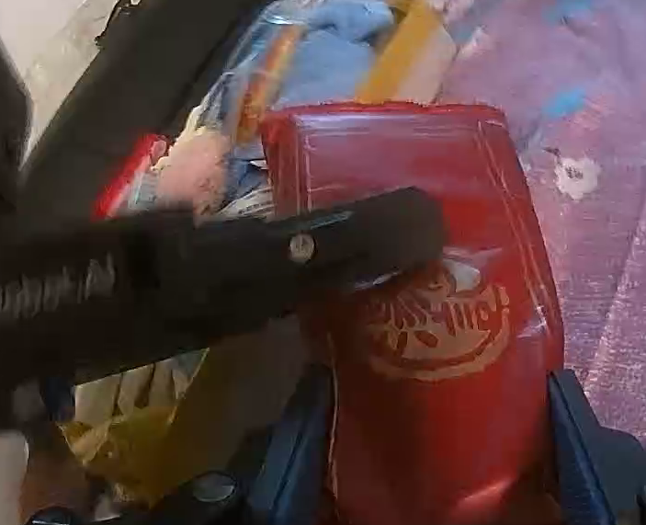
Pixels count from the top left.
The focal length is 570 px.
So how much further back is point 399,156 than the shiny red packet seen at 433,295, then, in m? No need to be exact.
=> 0.02
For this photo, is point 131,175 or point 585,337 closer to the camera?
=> point 585,337
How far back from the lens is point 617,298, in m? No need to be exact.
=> 0.15
